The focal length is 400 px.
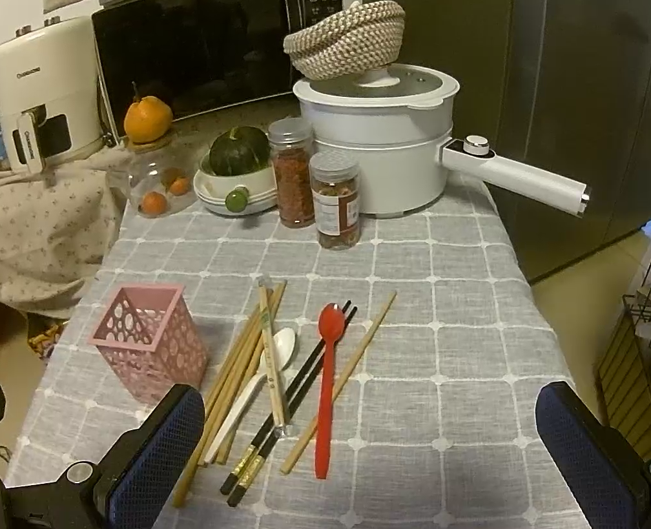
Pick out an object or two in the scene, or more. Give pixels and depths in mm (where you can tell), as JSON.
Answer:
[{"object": "black chopsticks", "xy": [292, 400], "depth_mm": 350}, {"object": "holder", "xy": [150, 338]}, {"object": "lone chopstick", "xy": [345, 374], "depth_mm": 366}]

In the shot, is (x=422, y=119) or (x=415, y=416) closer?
(x=415, y=416)

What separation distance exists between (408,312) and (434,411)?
12.3cm

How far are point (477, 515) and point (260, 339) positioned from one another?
0.269 meters

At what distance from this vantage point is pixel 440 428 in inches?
12.29

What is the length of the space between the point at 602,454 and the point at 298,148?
47.4 centimetres

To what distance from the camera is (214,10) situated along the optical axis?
21.66 inches

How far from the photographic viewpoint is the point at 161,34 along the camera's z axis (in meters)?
0.542

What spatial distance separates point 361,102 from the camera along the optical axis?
447mm

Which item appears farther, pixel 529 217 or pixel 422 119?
pixel 529 217

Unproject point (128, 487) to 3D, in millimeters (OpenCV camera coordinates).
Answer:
(-43, 46, 67)

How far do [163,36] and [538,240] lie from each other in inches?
32.10

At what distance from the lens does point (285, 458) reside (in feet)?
1.003

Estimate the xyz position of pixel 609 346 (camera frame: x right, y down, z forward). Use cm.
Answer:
(49.8, 14.5, 56.0)

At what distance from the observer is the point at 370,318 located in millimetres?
423

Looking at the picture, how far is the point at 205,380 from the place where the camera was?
0.377 m

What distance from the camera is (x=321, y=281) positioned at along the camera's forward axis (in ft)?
1.556

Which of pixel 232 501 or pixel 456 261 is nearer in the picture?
pixel 232 501
